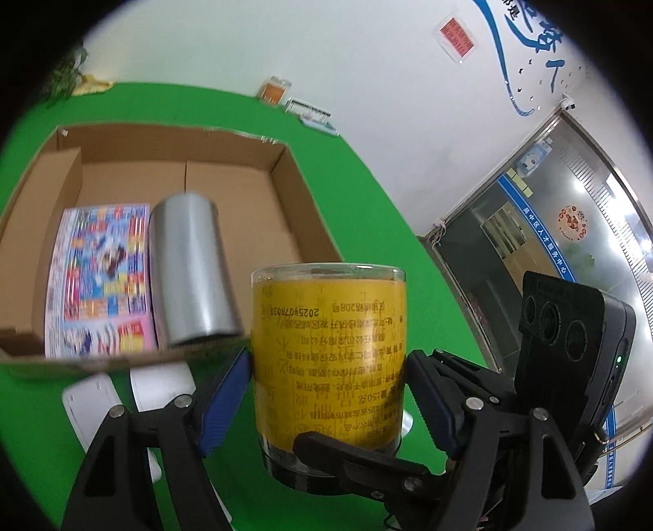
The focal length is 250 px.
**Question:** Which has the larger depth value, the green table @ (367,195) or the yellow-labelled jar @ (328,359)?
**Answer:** I'd go with the green table.

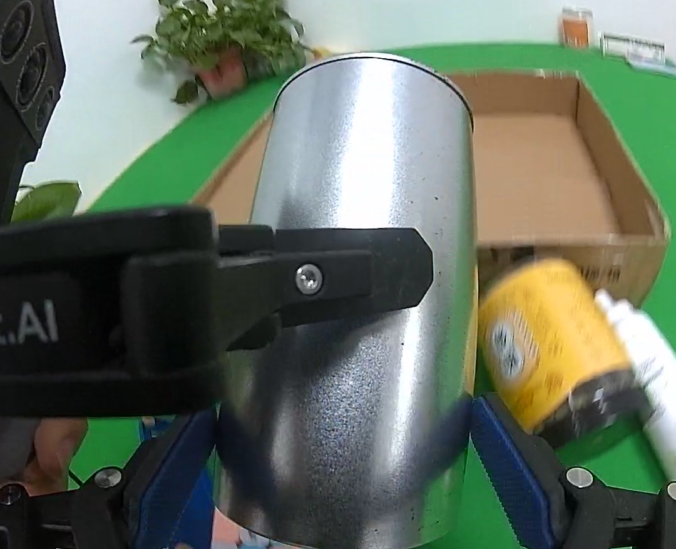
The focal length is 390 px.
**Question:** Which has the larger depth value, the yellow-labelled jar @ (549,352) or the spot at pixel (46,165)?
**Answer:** I'd go with the spot at pixel (46,165).

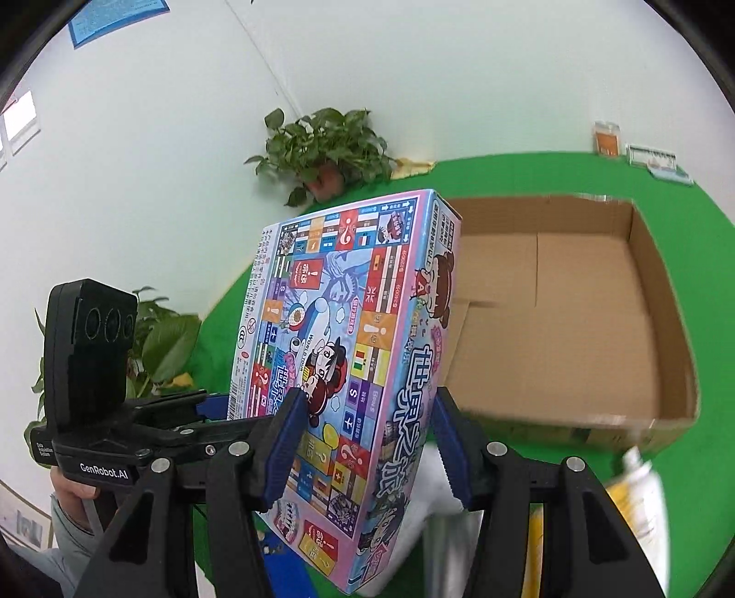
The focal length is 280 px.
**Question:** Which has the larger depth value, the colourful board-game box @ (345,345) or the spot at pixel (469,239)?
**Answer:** I'd go with the spot at pixel (469,239).

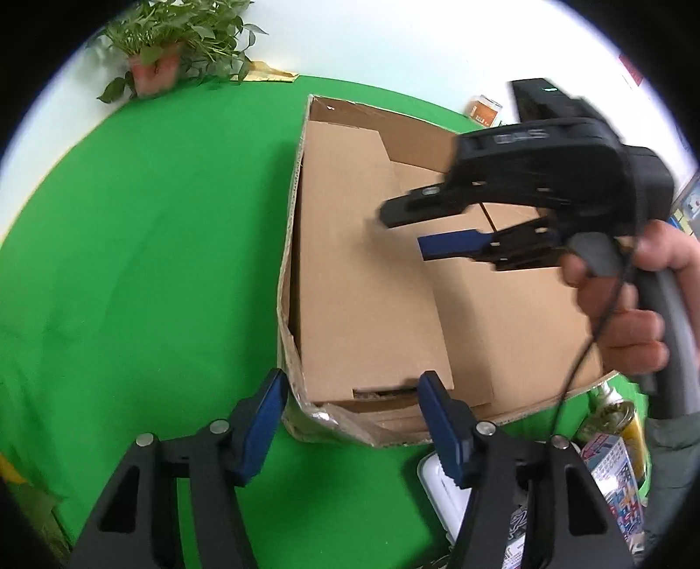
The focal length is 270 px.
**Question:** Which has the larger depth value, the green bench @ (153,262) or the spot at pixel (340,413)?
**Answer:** I'd go with the green bench @ (153,262).

